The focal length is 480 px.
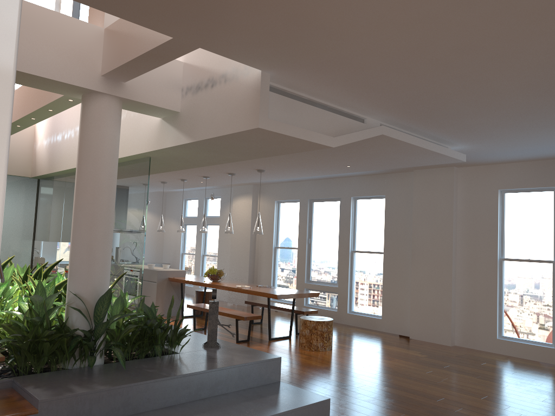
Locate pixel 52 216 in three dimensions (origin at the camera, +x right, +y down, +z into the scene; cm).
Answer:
(-331, 13, 708)

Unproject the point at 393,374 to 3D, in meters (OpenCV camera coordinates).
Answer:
(1.30, 1.87, 5.42)

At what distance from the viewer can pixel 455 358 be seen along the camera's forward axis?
251 inches

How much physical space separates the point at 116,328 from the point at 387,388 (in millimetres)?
2711

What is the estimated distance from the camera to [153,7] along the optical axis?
2.73 metres

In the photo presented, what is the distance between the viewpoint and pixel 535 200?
6702 mm

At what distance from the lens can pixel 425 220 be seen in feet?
25.0

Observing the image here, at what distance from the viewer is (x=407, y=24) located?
2.79 metres

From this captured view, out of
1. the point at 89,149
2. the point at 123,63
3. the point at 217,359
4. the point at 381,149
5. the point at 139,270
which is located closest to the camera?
the point at 123,63

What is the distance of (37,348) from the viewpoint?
11.8 ft

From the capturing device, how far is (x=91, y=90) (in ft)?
12.8

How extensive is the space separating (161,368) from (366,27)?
294cm

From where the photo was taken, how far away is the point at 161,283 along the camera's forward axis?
28.4ft

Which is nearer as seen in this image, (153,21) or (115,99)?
(153,21)

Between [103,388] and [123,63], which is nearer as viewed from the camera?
[103,388]

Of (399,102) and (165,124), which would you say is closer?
(399,102)

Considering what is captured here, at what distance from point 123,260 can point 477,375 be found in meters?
4.24

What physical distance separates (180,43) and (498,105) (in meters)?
2.80

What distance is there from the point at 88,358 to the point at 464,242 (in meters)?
5.63

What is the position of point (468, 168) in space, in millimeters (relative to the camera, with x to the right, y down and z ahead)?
(2902, -599, 7321)

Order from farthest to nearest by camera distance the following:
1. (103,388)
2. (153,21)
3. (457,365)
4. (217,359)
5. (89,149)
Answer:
(457,365)
(217,359)
(89,149)
(103,388)
(153,21)

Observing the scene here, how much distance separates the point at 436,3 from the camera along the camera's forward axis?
2.54 m

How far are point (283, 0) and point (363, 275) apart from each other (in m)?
6.67
